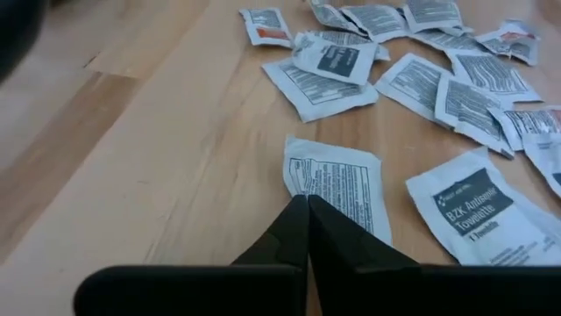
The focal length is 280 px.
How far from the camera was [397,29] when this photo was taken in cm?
22.5

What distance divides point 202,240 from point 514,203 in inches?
5.46

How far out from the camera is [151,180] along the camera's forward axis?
4.68 inches

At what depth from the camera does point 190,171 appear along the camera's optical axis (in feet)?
0.407

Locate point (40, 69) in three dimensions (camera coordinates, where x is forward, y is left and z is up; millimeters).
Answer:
(156, 134, 50)

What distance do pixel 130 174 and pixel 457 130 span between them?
0.166 m

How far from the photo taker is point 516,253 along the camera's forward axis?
0.373ft

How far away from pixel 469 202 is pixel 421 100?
0.234 ft

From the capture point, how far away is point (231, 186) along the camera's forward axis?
0.121 m

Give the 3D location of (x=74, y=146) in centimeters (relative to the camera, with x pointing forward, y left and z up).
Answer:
(12.6, 9.3, 0.6)

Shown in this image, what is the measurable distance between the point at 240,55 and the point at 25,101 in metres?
0.116

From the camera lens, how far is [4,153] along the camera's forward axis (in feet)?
0.393

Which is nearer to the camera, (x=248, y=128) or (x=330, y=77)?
(x=248, y=128)

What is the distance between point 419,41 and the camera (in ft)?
0.723

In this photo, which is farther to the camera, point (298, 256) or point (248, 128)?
point (248, 128)

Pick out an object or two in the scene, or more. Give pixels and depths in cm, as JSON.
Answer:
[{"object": "white packet", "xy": [478, 211], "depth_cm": 12.3}]

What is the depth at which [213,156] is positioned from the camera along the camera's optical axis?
13.0cm

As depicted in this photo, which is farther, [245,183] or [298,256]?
[245,183]
